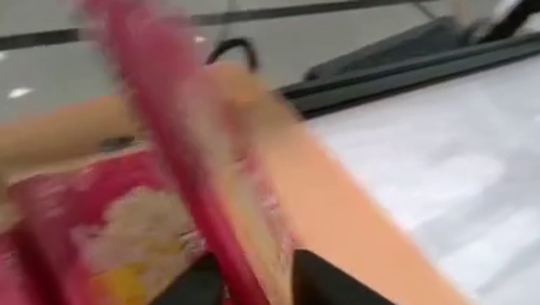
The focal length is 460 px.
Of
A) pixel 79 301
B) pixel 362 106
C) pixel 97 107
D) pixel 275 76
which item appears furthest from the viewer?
pixel 275 76

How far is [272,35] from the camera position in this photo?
2084 millimetres

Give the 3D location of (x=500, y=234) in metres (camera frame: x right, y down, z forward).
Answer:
(0.164, 0.060, 0.342)

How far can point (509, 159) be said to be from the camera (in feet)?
1.350

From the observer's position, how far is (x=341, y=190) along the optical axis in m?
0.222

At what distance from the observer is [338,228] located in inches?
8.40

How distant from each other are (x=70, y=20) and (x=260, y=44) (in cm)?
77.2

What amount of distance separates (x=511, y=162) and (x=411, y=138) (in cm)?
9.7

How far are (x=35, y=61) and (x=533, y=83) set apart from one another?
1.462 meters

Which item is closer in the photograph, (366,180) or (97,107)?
(97,107)

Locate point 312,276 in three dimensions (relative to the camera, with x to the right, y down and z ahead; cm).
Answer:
(0.8, 2.4, 8.7)

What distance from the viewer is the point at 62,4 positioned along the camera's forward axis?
5.676 feet

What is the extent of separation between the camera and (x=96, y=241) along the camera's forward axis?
17.9cm

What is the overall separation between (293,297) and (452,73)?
0.417m

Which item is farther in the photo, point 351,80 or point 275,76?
point 275,76

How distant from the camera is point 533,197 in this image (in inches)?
15.27

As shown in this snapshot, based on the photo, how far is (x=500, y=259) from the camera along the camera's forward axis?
0.325 meters

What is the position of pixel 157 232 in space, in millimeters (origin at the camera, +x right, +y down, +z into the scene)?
(-49, 35, 191)

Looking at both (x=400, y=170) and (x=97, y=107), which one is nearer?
(x=97, y=107)

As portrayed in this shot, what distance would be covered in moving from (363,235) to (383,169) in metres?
0.140

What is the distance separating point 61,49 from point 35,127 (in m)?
1.567

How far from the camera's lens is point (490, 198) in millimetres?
366

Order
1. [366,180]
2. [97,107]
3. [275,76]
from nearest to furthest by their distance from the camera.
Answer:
[97,107]
[366,180]
[275,76]
